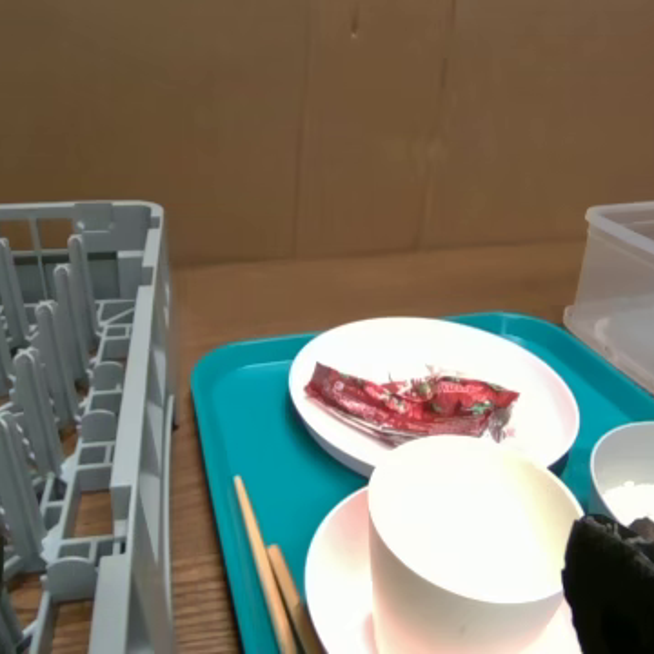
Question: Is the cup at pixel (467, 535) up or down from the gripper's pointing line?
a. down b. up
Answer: a.

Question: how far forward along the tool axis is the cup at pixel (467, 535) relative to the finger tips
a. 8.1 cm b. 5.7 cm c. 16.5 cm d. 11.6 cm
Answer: a.

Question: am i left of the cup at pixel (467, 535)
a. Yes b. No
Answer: a.

